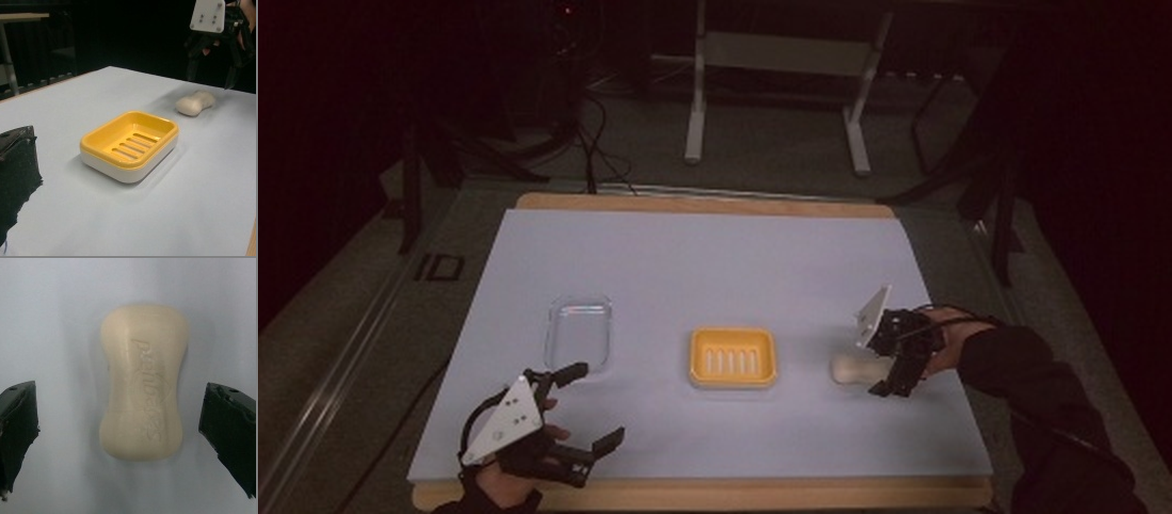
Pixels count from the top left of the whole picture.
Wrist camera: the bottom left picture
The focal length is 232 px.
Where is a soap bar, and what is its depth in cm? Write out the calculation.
Pixel: (142, 383)
Endpoints: (142, 460), (144, 304)
Span in the image = sqrt((144 - 142)^2 + (460 - 304)^2) = 156 px
Real span: about 9.0 cm
Distance from the camera = focal length * real span / span in the image = 232 * 9.0 / 156 = 13.4 cm
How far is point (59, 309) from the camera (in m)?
0.150
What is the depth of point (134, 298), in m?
0.150
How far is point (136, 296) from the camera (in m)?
0.149
